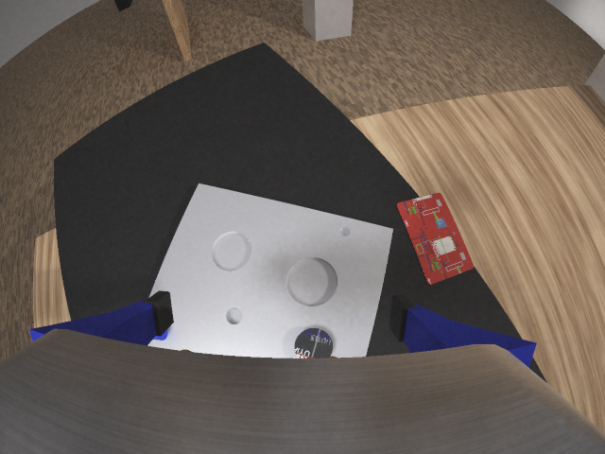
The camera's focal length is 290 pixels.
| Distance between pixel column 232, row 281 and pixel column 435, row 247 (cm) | 18.9 |
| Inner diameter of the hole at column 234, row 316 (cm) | 1.4 |
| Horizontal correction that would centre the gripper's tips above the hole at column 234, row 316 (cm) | 5.3 |
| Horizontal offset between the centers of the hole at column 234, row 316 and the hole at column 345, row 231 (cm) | 12.2 |
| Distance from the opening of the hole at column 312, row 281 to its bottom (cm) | 0.5 |
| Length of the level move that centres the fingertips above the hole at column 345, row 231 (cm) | 9.7 |
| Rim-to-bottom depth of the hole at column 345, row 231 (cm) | 0.4 |
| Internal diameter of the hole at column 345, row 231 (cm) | 0.9 |
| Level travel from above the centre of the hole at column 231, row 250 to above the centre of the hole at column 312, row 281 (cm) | 7.8 |
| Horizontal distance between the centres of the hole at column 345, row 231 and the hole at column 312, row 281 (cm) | 5.5 |
